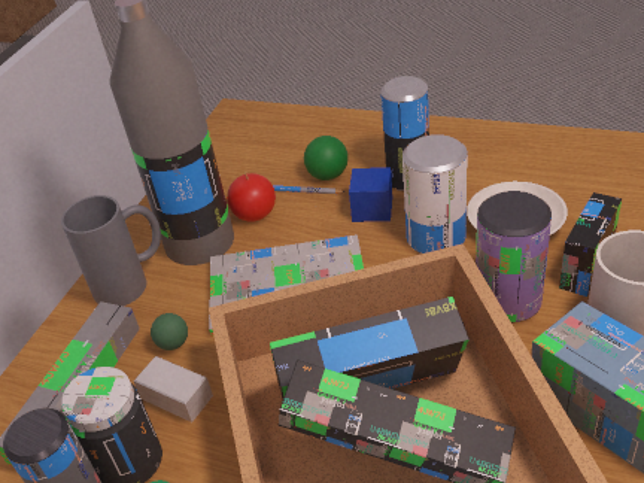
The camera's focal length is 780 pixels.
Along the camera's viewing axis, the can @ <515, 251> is 74.0 cm out.
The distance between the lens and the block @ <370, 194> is 92.5 cm.
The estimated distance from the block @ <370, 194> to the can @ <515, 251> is 23.0 cm.
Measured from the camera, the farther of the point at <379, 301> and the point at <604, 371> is the point at <379, 301>.
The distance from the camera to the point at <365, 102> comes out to 248.1 cm.
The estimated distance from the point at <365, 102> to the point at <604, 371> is 190.3 cm.
